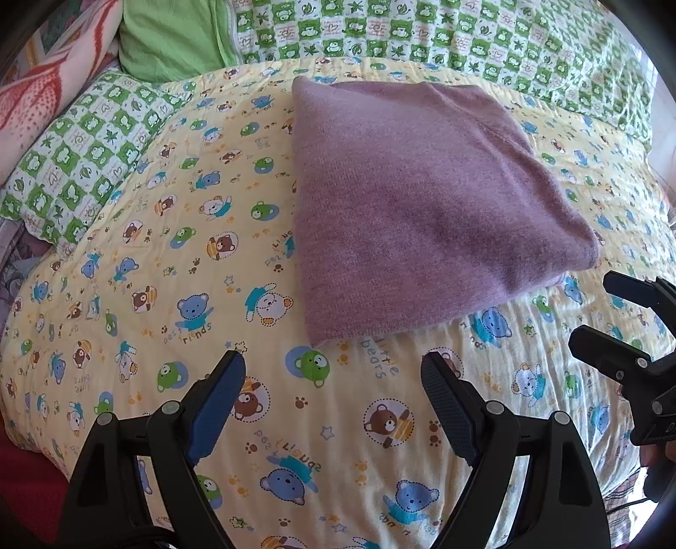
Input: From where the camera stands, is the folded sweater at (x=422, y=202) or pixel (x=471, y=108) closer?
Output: Closer: the folded sweater at (x=422, y=202)
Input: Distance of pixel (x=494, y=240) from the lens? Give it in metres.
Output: Its depth is about 0.147 m.
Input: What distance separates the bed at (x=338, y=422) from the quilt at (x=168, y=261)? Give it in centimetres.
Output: Close to 21.7 cm.
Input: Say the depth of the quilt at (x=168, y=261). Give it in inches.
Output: 8.9 in.
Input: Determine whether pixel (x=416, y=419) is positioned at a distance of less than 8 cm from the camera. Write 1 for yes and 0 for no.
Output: 0
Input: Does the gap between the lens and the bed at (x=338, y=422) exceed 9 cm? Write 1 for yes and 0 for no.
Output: 1
